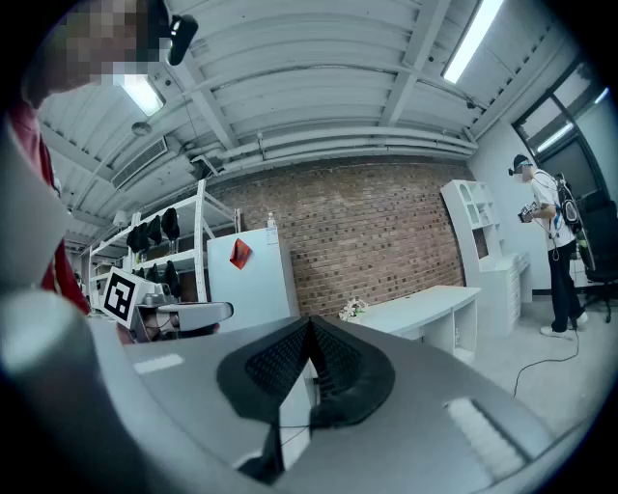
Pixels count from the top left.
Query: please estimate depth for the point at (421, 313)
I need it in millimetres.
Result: approx. 856 mm
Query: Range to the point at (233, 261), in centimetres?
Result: approx. 83.7 cm
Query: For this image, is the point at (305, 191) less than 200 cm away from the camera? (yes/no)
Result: yes
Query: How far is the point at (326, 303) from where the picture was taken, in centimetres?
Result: approx. 138.0 cm
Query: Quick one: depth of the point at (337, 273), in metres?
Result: approx. 1.431 m
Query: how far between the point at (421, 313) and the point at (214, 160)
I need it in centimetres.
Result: approx. 271.7 cm
